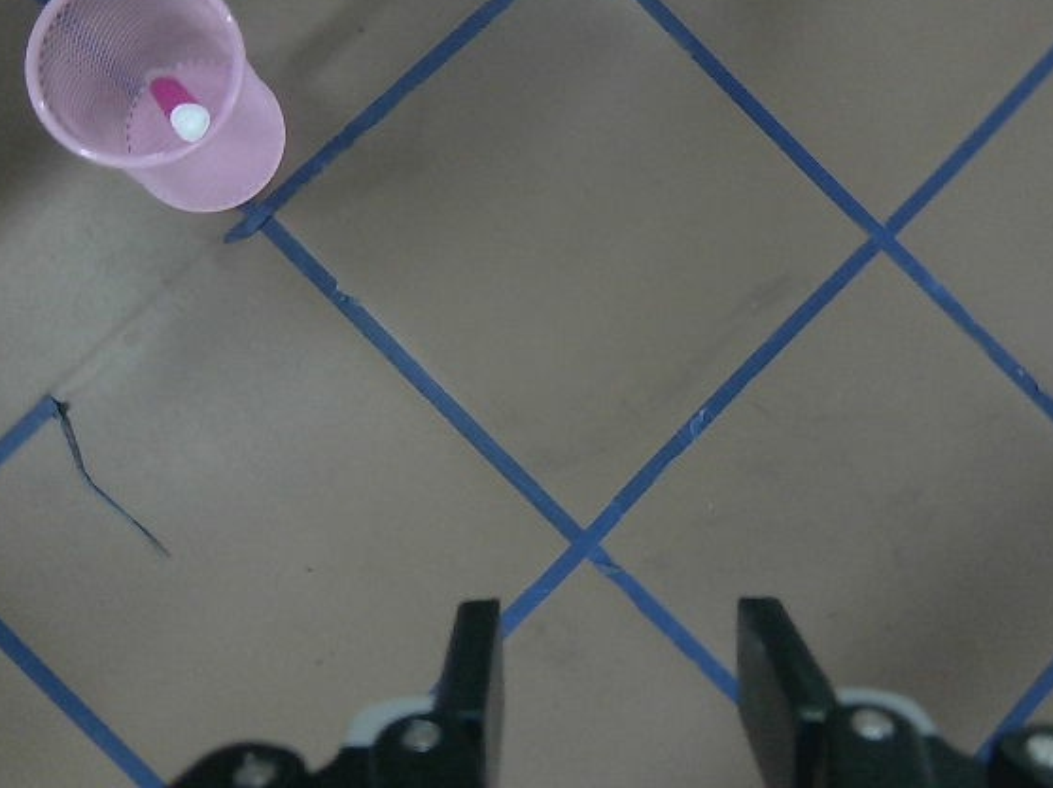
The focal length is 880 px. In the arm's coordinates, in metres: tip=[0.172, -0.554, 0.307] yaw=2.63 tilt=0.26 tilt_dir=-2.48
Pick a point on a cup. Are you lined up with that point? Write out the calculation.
Cup: pixel (144, 84)
Where the gripper would land: (523, 527)
Gap right in the image ~ -0.191 m
Gap up in the image ~ 0.229 m
Image right, in the arm's axes = (cos(yaw), sin(yaw)) = (cos(2.63), sin(2.63)) = (-0.872, 0.490)
Image up, in the arm's axes = (-sin(yaw), cos(yaw)) = (-0.490, -0.872)
Move = gap right * image right + gap up * image up = -0.191 * (-0.872, 0.490) + 0.229 * (-0.490, -0.872) = (0.054, -0.293) m
Goal = tip + move = (0.172, -0.554) + (0.054, -0.293) = (0.226, -0.847) m
Length of the move = sqrt(0.054**2 + (-0.293)**2) = 0.298 m
Lined up (within 0.02 m)? 0.298 >= 0.02, so no
